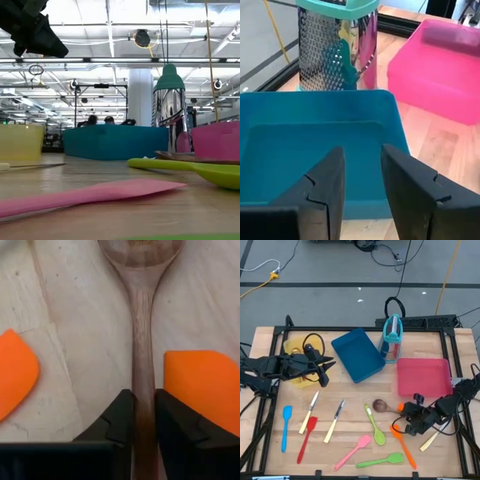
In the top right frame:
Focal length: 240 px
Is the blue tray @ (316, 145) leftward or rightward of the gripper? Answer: left
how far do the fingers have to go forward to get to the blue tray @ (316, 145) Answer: 0.244 m
